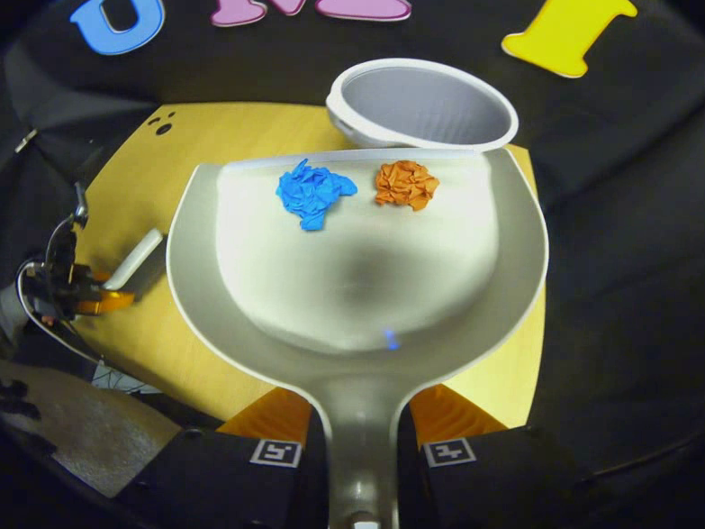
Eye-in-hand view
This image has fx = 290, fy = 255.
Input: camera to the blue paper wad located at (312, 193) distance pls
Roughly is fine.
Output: It's roughly 0.17 m from the lens.
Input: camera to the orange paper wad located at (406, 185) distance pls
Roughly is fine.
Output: It's roughly 0.17 m from the lens.
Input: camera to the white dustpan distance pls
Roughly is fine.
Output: It's roughly 0.16 m from the lens.
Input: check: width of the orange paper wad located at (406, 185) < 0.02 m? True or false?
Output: False
